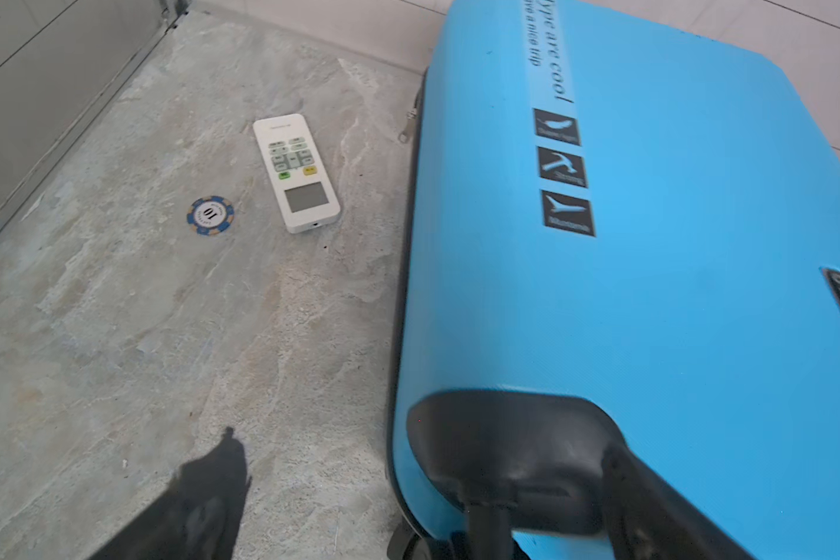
<question>Suppose the blue poker chip at (x=212, y=210) gets bumped rightward in the photo. Does that move it toward the centre?</question>
<answer>yes</answer>
<question>Should a hand pushing the white remote control toward the gripper rest on its left side, camera's view?</question>
<answer>yes</answer>
<question>Where should a robot be, right or left of the blue poker chip at (x=212, y=210), to push it away from the side edge of the picture it's nearest?</question>
<answer>left</answer>
